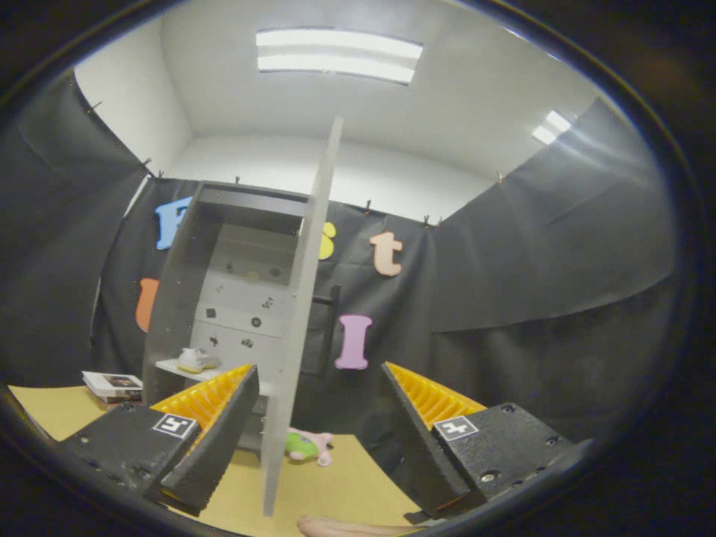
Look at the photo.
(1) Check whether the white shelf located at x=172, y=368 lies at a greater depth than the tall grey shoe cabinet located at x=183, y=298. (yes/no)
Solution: No.
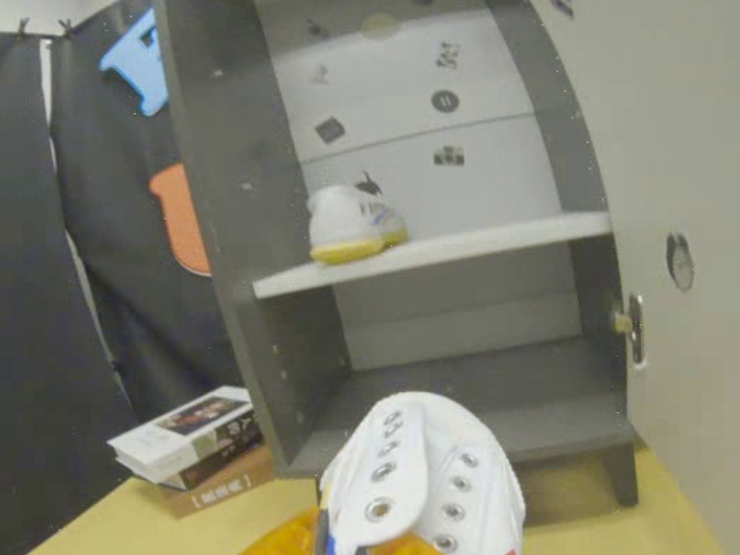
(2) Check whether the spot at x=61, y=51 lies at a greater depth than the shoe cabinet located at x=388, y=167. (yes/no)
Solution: Yes.
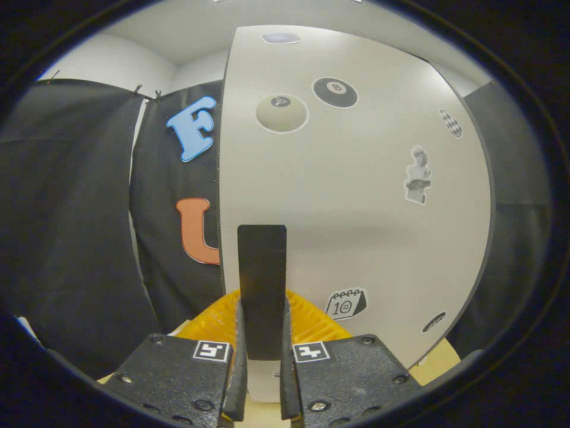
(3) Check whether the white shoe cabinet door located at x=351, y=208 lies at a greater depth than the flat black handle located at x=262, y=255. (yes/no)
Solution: Yes.
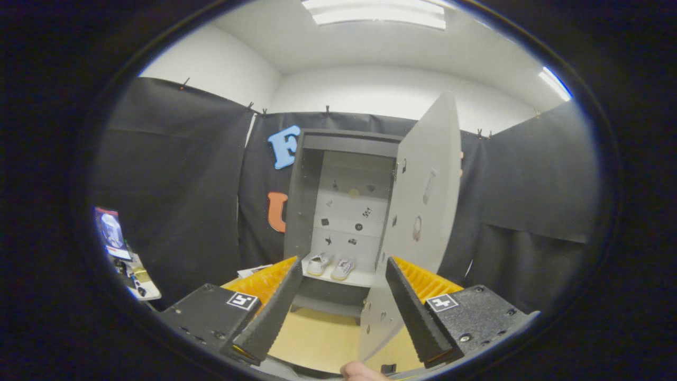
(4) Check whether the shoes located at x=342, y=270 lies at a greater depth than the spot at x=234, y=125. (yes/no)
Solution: No.
